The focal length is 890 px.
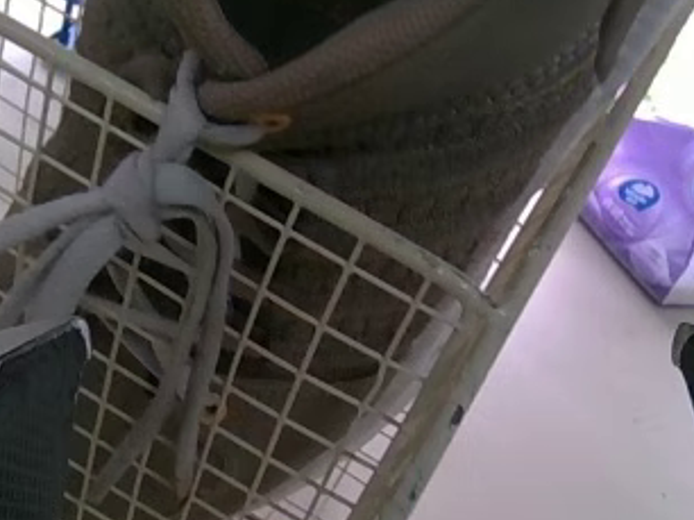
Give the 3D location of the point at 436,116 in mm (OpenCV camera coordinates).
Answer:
(12, -19, 124)

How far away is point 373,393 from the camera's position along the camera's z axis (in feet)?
0.52

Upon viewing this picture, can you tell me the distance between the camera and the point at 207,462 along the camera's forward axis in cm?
16.7

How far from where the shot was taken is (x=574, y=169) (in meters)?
0.15

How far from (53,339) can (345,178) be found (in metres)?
0.06

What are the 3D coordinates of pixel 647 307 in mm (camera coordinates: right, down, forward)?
(183, 29, 548)

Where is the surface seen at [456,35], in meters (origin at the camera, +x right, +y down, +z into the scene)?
(0.013, -0.028, 0.113)

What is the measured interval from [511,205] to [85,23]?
7.2cm

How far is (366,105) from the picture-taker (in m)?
0.12

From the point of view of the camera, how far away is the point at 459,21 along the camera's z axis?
11.2 cm

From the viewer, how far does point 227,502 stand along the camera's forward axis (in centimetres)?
17.6

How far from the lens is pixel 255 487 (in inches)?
6.70

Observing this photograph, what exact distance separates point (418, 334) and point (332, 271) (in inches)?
0.75

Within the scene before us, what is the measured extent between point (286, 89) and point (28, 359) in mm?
50

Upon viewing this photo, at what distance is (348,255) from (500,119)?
0.03 m

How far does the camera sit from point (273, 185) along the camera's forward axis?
124 mm

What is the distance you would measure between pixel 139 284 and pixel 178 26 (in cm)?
4.5

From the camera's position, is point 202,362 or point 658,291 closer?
point 202,362

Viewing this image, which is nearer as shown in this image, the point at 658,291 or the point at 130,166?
the point at 130,166

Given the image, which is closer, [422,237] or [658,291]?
[422,237]

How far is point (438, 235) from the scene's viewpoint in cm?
14.2
